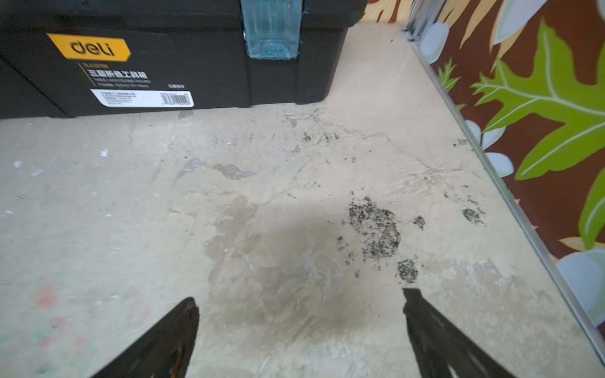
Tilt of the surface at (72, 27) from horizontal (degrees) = 83°
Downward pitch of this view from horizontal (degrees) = 62°
